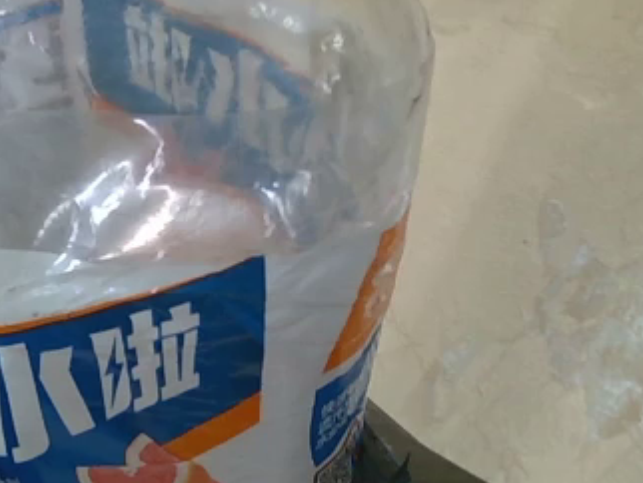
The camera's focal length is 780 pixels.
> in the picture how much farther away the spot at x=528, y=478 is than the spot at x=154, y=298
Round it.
28 centimetres
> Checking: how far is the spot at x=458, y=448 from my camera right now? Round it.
38 centimetres
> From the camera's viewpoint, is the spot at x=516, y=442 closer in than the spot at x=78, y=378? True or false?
False
